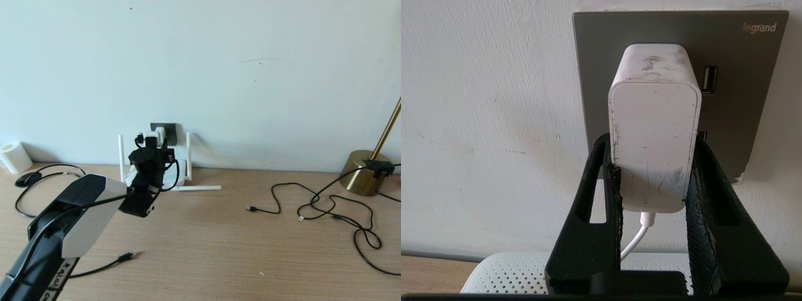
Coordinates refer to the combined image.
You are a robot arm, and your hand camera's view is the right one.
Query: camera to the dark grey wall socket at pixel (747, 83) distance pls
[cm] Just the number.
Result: 12.9
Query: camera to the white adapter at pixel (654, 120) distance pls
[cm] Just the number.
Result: 9.7
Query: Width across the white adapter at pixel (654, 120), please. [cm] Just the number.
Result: 3.1
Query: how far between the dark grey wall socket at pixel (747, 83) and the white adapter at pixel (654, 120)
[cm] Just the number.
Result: 6.1
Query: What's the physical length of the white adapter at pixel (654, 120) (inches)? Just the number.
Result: 2.9
